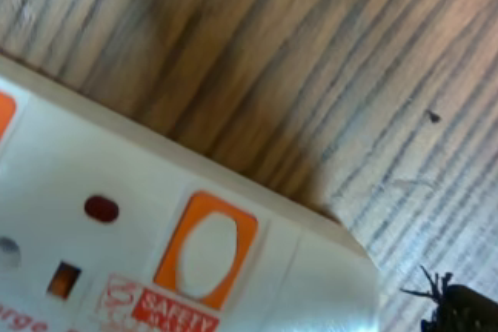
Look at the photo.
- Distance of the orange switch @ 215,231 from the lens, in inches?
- 4.0 in
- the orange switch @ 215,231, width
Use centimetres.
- 1.5 cm
